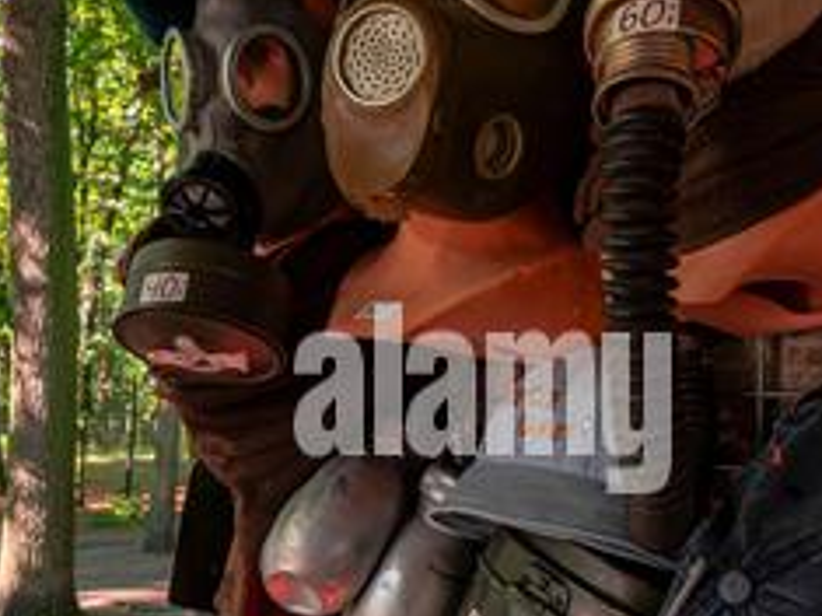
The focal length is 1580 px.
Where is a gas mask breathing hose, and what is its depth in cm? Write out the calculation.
Position in the image: (652, 285)
Edge pixels: (634, 85), (669, 551)
Size in the image = √((669 − 634)² + (551 − 85)²) = 467 px
Physical size ≈ 26.9 cm
Distance from the camera = focal length × physical size / size in the image = 1580 × 26.9 / 467 = 91.0 cm
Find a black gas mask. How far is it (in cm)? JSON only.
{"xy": [232, 183], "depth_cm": 117.6}
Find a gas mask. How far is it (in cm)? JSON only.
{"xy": [687, 36], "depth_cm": 89.9}
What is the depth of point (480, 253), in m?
1.128
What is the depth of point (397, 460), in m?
1.333
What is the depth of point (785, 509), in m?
1.008
